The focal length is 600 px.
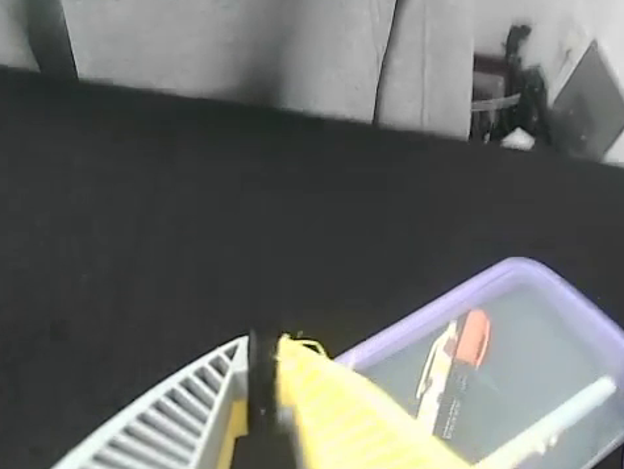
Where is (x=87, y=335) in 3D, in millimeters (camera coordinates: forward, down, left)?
(353, 59, 133)

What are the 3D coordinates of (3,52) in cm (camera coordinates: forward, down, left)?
(49.1, -15.4, 26.0)

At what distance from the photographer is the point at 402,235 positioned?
0.446 metres

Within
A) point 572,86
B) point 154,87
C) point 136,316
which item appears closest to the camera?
point 136,316

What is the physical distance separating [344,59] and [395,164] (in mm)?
100

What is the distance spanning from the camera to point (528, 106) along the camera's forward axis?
132.2 cm

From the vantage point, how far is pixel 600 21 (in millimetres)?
1213

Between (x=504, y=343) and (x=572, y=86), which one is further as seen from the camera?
(x=572, y=86)

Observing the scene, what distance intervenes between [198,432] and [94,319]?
29.0cm

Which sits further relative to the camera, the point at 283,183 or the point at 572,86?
the point at 572,86

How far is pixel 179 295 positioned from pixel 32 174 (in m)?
0.146

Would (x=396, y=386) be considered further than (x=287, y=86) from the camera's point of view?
No

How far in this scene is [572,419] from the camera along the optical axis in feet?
1.230

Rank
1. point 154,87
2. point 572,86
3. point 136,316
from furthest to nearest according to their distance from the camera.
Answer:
point 572,86
point 154,87
point 136,316

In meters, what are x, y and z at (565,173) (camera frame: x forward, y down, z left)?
(0.522, -0.053, -0.217)

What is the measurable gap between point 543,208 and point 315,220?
0.622 ft

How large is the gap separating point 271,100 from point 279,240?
165 millimetres

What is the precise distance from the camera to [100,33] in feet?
1.531

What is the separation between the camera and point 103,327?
0.358 m

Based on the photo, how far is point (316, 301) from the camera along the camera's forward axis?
0.397 metres

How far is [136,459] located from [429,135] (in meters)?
0.470

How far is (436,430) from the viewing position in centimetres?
35.6

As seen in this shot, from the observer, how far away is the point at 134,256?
1.289 ft
